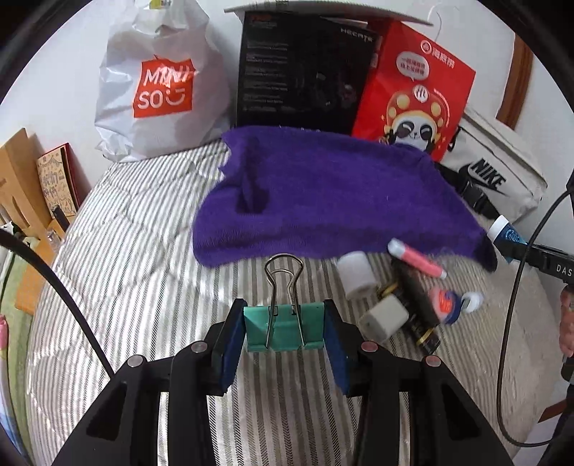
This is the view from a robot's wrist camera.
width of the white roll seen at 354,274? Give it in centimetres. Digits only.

2.7

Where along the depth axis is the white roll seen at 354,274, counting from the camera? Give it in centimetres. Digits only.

16.7

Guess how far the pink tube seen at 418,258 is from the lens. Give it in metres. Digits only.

0.192

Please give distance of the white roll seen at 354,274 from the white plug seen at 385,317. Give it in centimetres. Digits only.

4.2

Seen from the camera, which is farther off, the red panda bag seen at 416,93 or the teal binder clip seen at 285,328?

red panda bag

